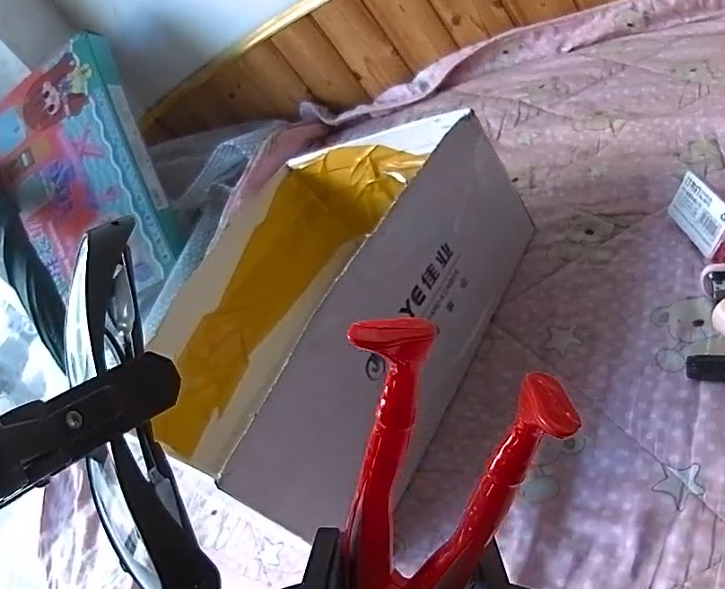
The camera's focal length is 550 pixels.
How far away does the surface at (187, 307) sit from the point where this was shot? 483 millimetres.
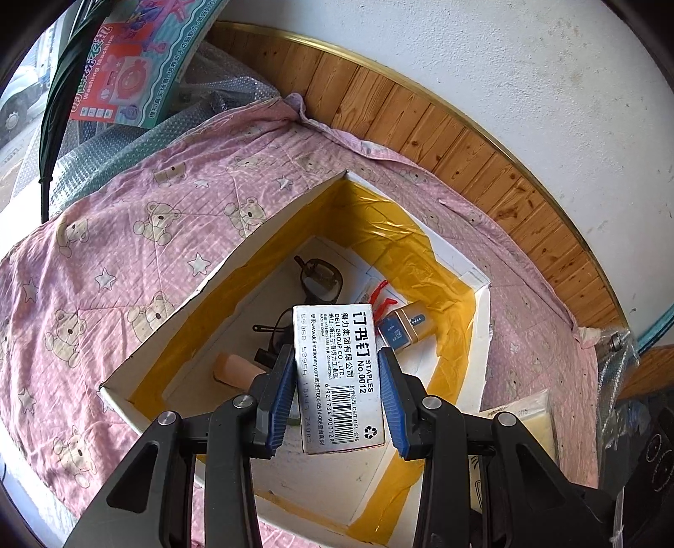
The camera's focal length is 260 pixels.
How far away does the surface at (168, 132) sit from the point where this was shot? 340 millimetres.
